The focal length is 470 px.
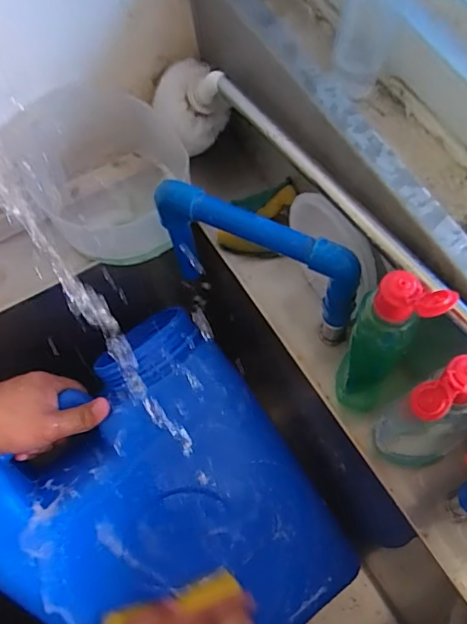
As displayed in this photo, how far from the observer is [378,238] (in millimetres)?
361

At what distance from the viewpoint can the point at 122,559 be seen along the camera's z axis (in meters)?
0.455

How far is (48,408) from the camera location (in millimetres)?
472

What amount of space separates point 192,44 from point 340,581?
650mm

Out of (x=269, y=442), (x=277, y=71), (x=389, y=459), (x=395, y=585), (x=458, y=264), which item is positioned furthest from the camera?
(x=395, y=585)

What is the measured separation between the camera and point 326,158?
41.2 cm

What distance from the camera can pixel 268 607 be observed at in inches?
19.83

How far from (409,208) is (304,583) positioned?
44.4 cm

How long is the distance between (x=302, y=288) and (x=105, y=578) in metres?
0.365

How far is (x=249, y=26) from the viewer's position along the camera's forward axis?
444 millimetres

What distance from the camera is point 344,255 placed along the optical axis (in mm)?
377

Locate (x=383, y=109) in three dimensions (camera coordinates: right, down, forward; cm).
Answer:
(12.9, -15.7, 43.7)

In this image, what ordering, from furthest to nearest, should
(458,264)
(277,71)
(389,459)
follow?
(277,71)
(389,459)
(458,264)

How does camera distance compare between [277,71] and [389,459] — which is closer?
[389,459]

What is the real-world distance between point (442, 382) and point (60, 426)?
1.172ft

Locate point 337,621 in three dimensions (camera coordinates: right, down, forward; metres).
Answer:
(0.166, 0.493, 0.636)

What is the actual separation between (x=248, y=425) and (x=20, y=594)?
27.9cm

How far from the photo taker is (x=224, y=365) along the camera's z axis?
509 mm

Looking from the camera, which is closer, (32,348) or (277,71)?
(277,71)

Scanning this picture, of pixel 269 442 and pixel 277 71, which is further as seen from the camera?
pixel 269 442

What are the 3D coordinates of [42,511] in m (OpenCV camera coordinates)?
(-0.185, 0.196, 0.443)

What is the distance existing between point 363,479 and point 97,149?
0.465m

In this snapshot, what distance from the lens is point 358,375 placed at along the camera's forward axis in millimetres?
372
